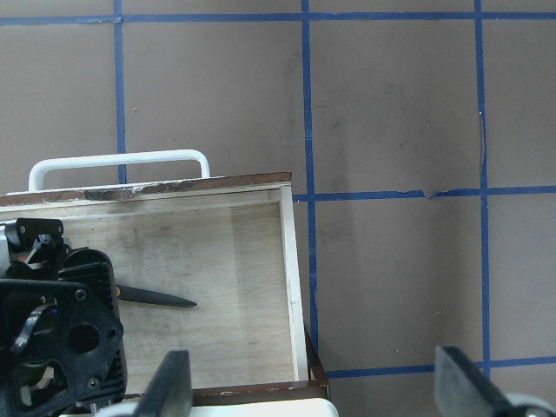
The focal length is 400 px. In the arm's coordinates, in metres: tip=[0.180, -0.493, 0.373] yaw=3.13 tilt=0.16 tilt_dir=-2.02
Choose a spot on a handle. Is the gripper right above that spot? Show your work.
Handle: pixel (47, 165)
Where the gripper would land: (277, 276)
Error right in the image ~ -0.212 m
Error up in the image ~ 0.112 m
Image right, in the arm's axes = (cos(yaw), sin(yaw)) = (cos(3.13), sin(3.13)) = (-1.000, 0.012)
Image up, in the arm's axes = (-sin(yaw), cos(yaw)) = (-0.012, -1.000)
Move = error right * image right + error up * image up = -0.212 * (-1.000, 0.012) + 0.112 * (-0.012, -1.000) = (0.211, -0.115) m
Target = tip + move = (0.180, -0.493) + (0.211, -0.115) = (0.391, -0.608) m
Distance to move = sqrt(0.211**2 + (-0.115)**2) = 0.240 m
Lined up (within 0.02 m)? 0.240 >= 0.02, so no
